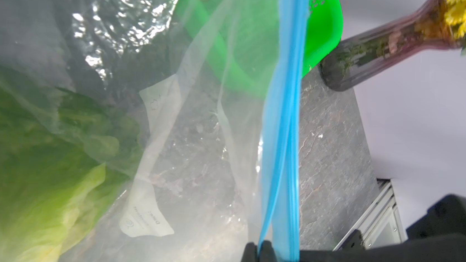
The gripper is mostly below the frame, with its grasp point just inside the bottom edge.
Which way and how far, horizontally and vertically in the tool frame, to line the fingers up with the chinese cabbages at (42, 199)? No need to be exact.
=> It's 21 centimeters left and 4 centimeters down in the gripper's frame.
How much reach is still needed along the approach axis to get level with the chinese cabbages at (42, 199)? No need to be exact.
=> That'd be 8 centimeters.
